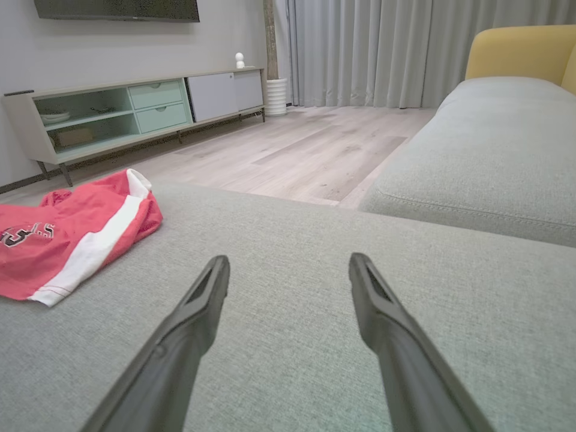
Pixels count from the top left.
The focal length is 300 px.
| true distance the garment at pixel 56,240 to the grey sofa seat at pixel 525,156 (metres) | 0.68 |
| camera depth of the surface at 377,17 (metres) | 3.16 |
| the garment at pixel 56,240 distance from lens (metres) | 0.27 |
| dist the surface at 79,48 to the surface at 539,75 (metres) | 3.01 |
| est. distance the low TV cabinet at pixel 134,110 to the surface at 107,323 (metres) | 2.08 |
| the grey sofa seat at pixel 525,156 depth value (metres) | 0.51 |
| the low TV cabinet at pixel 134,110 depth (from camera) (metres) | 1.94 |
